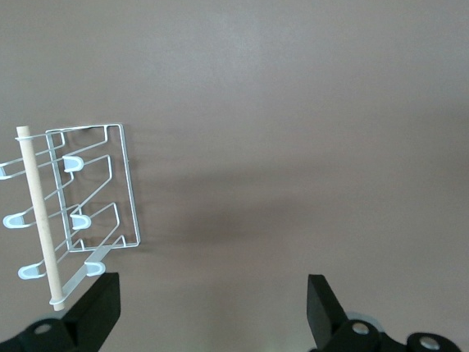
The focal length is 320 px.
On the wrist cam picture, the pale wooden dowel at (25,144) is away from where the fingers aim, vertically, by 6cm up.
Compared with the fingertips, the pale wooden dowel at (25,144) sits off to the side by 25cm left.
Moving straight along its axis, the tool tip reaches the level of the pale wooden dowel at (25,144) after 24cm.
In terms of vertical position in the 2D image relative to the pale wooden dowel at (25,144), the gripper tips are further down.
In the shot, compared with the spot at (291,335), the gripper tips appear higher.
